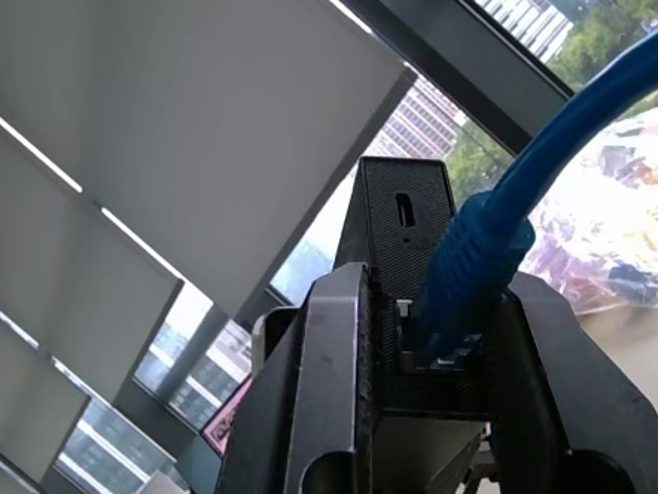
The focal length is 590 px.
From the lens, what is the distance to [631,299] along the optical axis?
0.459 meters

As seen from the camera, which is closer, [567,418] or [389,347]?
[567,418]

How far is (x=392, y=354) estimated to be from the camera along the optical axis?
93 millimetres

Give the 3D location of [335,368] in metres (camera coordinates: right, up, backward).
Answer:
(0.001, -0.014, -0.069)

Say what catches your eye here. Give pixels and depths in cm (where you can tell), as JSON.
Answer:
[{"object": "blue Ethernet cable", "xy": [608, 116]}, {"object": "box", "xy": [386, 226], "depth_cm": 11.0}]

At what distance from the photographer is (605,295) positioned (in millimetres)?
489

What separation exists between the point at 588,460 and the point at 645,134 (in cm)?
57.1

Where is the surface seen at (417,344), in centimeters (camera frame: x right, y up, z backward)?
(1.4, -1.5, -9.0)

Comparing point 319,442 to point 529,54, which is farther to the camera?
point 529,54

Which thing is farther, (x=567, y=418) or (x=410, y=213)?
(x=410, y=213)

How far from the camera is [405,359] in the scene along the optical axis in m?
0.092

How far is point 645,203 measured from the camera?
1.577 feet

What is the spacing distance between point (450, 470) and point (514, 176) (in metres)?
0.089

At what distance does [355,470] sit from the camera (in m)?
0.062

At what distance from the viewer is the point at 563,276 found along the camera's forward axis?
521mm

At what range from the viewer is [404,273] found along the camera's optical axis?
10.0cm

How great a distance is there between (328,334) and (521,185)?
0.096 feet
